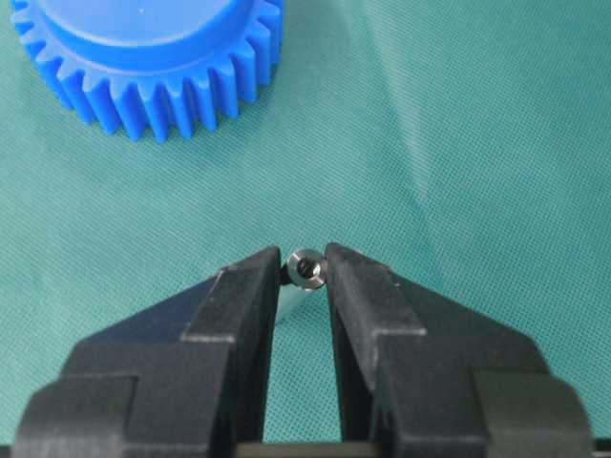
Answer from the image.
the shaft at (306, 267) distance from viewpoint: 0.150 metres
depth at the spot at (482, 440): 0.077 metres
farther from camera (the spot at (585, 228) vs the spot at (211, 357)): The spot at (585, 228)
Distance (the shaft at (306, 267), the spot at (482, 440)): 0.078 metres
the spot at (534, 265) z distance from camera: 0.203 metres
camera depth of the spot at (398, 300): 0.113 metres
real distance the spot at (534, 265) to the spot at (179, 405): 0.155 metres
the spot at (546, 33)/the spot at (179, 405) farther from lens: The spot at (546, 33)
